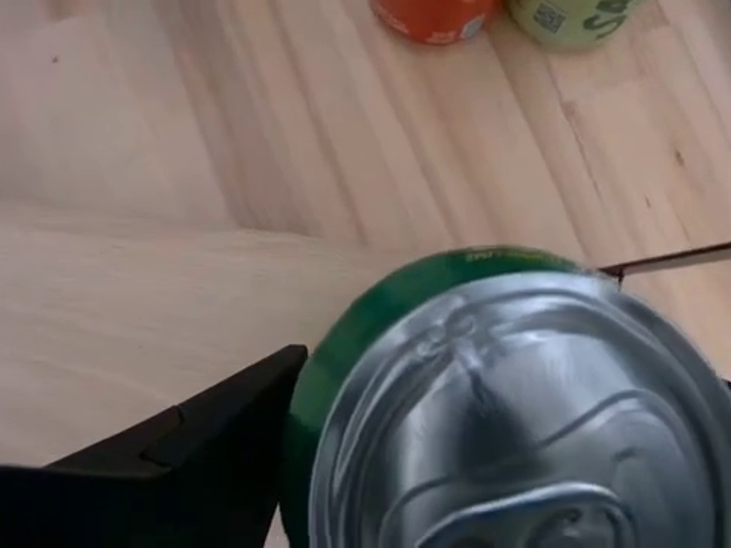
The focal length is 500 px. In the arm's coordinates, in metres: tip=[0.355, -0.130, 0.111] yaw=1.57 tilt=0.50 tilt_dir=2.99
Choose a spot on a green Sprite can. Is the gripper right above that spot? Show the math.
Green Sprite can: at (517, 417)
Where the gripper would land: (468, 362)
Gap right in the picture ≈ -0.002 m
Gap up in the picture ≈ -0.005 m
Picture right, in the arm's axes = (cos(yaw), sin(yaw)) = (cos(1.57), sin(1.57)) = (0.001, 1.000)
Picture up, in the arm's axes = (-sin(yaw), cos(yaw)) = (-1.000, 0.001)
Move = gap right * picture right + gap up * picture up = -0.002 * (0.001, 1.000) + (-0.005) * (-1.000, 0.001) = (0.005, -0.002) m
New position = tip + move = (0.355, -0.130) + (0.005, -0.002) = (0.360, -0.132) m
Length of the move = sqrt(0.005^2 + (-0.002)^2) = 0.005 m
Lined up (within 0.02 m)? 0.005 < 0.02, so yes
